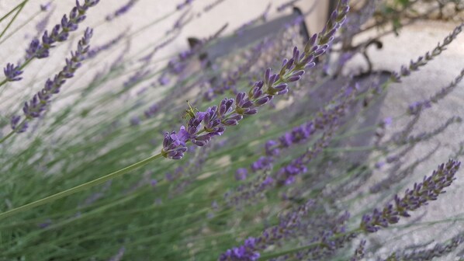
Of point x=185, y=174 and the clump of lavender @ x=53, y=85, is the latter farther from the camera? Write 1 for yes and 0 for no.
0
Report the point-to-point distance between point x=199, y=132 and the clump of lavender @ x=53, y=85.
5.1 inches
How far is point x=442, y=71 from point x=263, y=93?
14.1 inches
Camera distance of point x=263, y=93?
15.6 inches
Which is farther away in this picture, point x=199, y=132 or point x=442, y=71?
point x=442, y=71
